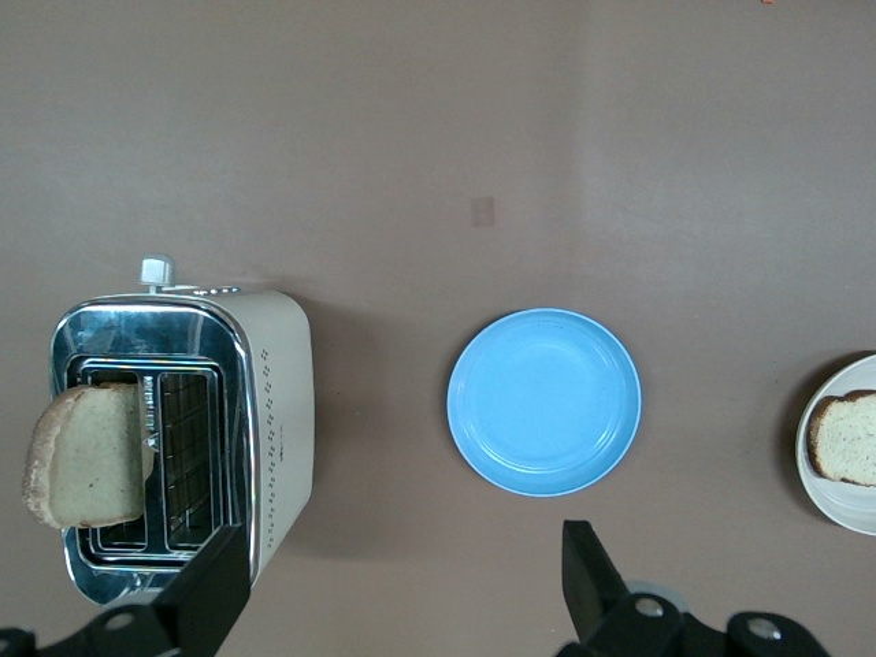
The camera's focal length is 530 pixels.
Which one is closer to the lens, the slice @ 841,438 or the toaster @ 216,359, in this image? toaster
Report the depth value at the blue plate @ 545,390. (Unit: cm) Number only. 56.0
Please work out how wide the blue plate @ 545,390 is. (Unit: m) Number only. 0.200
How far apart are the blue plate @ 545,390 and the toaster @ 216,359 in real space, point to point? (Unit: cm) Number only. 32.8
